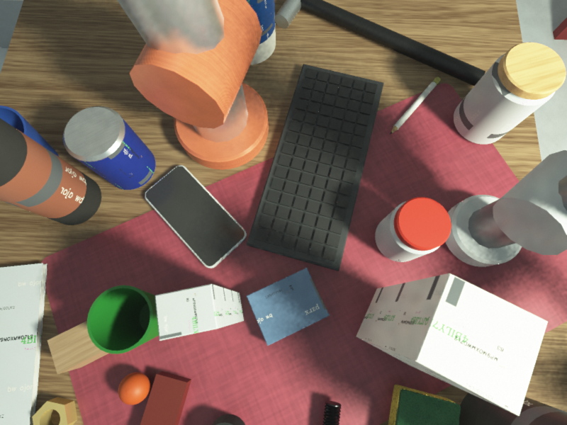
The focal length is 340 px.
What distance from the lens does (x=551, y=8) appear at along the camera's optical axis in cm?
147.9

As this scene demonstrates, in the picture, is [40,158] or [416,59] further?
[416,59]

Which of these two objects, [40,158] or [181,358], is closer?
[40,158]

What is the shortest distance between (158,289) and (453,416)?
1.290ft

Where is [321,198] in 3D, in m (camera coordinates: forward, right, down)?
(0.483, 0.053, -0.019)

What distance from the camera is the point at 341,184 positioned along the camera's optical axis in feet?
1.603

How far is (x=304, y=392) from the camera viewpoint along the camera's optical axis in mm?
430

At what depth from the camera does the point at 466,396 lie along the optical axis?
1.402ft

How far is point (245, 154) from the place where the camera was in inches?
19.13

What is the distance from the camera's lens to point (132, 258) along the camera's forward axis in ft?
1.565

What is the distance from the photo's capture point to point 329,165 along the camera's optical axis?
497 millimetres

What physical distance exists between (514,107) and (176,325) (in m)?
0.454

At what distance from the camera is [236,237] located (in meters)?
0.475

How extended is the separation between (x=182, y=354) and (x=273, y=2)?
495mm

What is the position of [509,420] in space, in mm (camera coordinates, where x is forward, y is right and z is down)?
(342, 224, 207)

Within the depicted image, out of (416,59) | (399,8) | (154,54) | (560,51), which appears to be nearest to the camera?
(154,54)

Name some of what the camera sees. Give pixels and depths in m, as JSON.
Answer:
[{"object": "keyboard", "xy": [317, 168], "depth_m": 0.496}, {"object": "jar", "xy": [509, 92], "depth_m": 0.414}, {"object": "ball", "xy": [134, 388], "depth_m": 0.402}]

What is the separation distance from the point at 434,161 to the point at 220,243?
335mm
